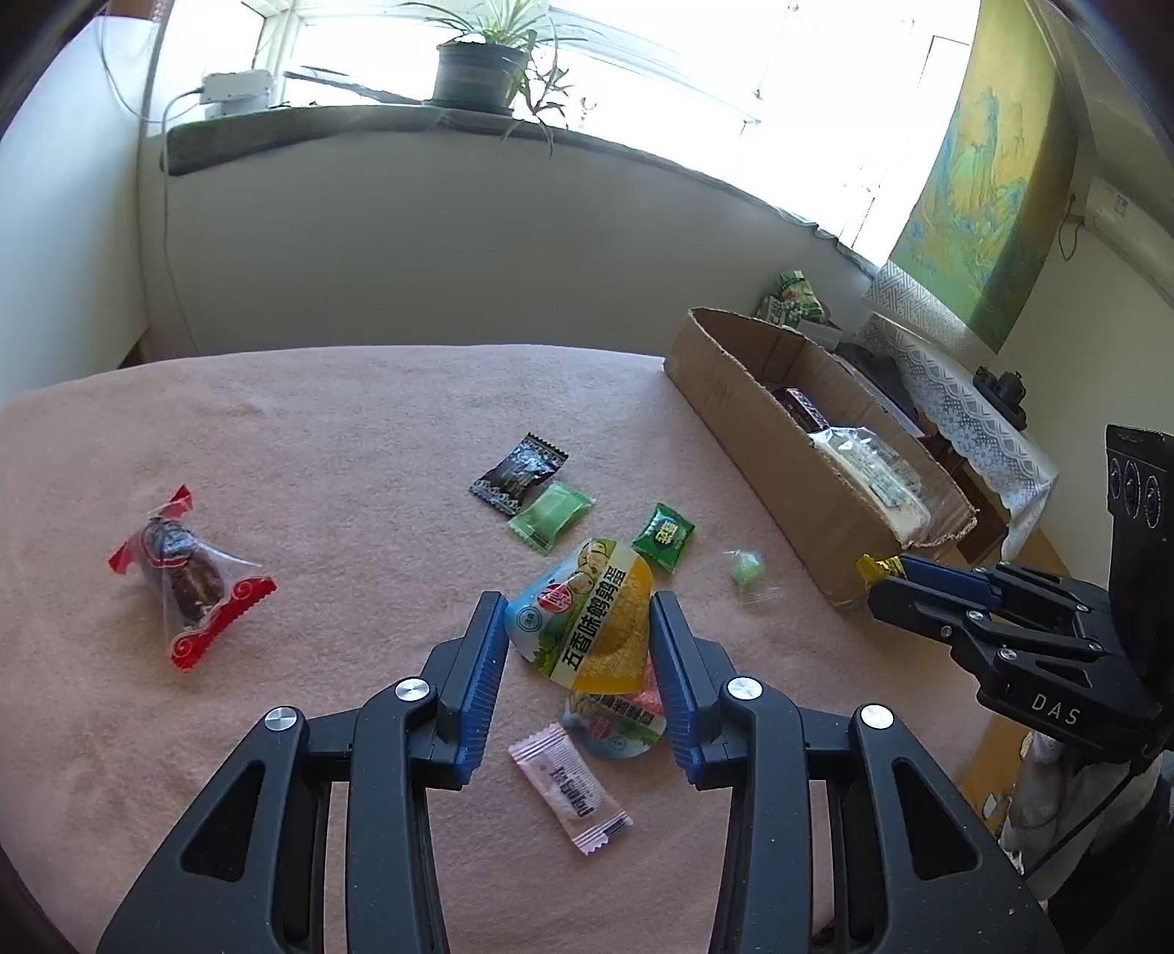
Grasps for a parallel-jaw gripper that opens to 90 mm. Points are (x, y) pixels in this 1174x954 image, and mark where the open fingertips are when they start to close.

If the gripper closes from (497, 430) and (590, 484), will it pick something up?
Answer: Yes

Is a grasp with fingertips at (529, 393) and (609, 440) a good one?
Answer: No

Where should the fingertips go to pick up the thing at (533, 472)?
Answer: [[506, 440], [576, 476]]

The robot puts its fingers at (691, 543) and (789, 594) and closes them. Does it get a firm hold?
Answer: No

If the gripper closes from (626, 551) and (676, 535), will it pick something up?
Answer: No

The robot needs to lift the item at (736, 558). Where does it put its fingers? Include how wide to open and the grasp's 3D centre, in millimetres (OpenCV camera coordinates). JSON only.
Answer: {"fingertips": [[709, 534], [772, 605]], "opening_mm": 54, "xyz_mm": [88, 44, 232]}

